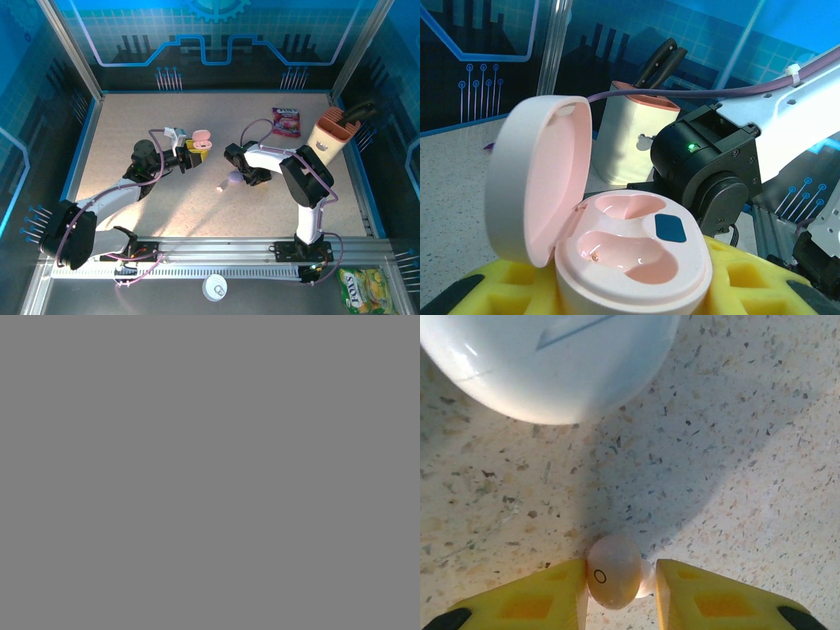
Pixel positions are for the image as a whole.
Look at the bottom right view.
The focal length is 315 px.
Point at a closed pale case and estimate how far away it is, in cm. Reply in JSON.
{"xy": [536, 336], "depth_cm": 4.7}
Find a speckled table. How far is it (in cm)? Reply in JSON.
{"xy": [745, 424], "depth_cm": 10.9}
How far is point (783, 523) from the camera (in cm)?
14.5
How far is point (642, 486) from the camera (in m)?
0.095
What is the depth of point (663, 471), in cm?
9.7
